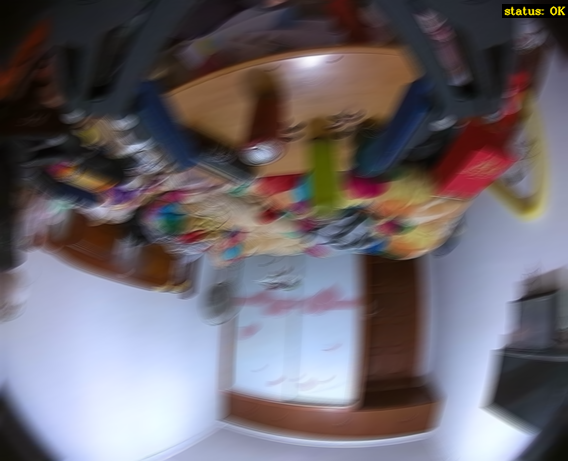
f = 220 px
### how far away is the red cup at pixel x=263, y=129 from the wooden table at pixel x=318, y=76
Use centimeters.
13.8 cm

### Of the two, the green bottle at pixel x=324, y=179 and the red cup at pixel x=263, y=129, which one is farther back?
The green bottle

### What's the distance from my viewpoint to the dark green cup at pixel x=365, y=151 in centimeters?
39.0 cm

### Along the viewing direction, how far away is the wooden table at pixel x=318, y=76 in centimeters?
29.3 cm

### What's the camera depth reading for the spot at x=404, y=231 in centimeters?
105.1 cm

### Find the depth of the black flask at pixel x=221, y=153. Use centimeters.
45.4 cm

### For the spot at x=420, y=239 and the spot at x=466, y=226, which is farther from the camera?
The spot at x=466, y=226

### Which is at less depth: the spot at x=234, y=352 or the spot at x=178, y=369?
The spot at x=178, y=369

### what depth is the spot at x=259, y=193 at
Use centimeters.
88.2 cm

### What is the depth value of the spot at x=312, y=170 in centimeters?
42.1 cm

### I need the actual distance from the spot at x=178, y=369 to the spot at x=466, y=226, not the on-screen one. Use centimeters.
298.1 cm

